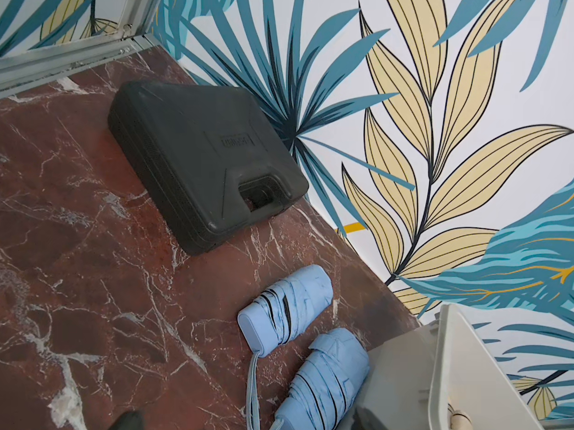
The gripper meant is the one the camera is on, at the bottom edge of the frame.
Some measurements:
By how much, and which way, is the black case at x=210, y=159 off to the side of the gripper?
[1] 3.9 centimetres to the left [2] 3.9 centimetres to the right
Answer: 1
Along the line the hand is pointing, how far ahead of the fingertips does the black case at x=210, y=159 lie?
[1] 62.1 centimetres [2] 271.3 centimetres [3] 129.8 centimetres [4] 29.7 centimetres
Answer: 4
